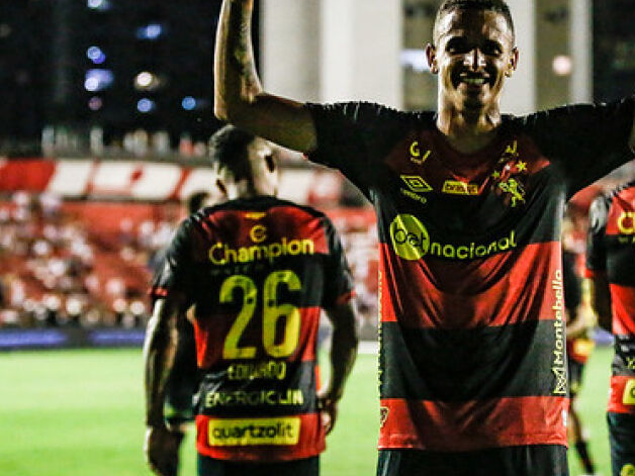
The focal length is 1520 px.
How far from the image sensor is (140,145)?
7982cm

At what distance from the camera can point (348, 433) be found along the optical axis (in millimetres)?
19982

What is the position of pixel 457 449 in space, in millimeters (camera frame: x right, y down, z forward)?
(400, 603, 4337)

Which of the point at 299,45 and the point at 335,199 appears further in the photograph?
the point at 299,45

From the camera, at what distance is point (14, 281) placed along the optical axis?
48.9 m

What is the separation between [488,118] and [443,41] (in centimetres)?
27

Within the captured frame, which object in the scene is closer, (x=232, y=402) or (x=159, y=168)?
(x=232, y=402)

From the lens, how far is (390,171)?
4.50m

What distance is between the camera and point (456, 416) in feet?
14.2

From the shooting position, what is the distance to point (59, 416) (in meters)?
21.9

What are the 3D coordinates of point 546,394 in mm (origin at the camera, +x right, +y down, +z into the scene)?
(664, 455, 4383)

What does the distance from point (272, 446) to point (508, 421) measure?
7.26 ft

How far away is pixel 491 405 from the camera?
4325 millimetres

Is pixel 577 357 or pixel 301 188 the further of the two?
pixel 301 188

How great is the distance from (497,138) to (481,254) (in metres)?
0.36

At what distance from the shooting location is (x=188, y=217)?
22.9 feet

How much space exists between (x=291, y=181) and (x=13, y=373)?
99.0 ft

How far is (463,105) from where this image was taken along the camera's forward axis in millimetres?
4426

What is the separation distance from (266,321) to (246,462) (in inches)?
23.2

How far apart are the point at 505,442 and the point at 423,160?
2.81ft

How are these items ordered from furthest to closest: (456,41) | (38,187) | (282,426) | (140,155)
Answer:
(140,155), (38,187), (282,426), (456,41)

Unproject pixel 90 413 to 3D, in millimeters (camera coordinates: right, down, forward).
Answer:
(-3276, 2543, 22385)

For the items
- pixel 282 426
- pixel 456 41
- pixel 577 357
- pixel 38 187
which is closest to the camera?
pixel 456 41
